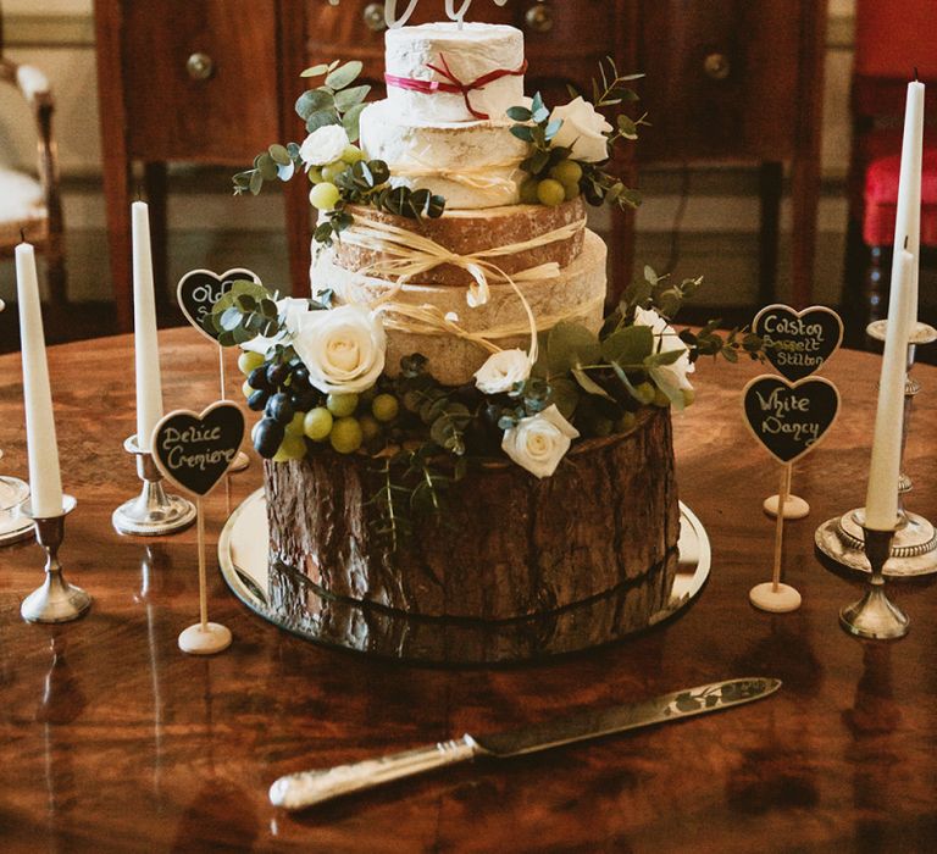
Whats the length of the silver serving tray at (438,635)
0.32m

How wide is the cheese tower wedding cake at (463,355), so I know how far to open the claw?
0.29m

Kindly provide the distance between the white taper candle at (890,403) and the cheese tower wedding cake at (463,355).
0.29m

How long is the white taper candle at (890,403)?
0.19m

